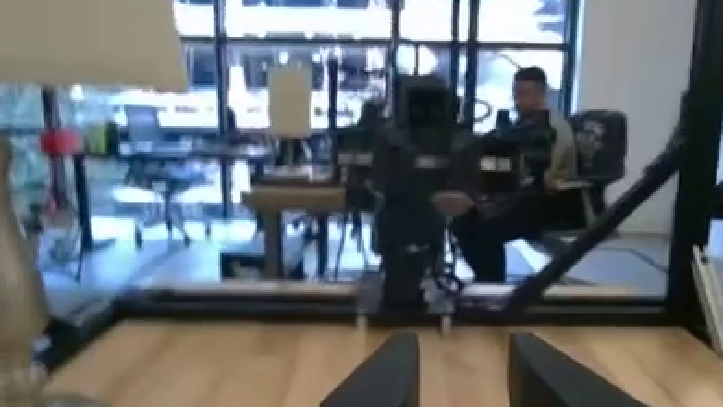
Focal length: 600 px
From the lens, the point at (653, 191) is about 71.1 cm away.
Between the point at (161, 119) and the point at (34, 10), the nearer to the camera turns out to be the point at (34, 10).
From where the picture was taken, the point at (546, 283) is about 74.2 cm away.
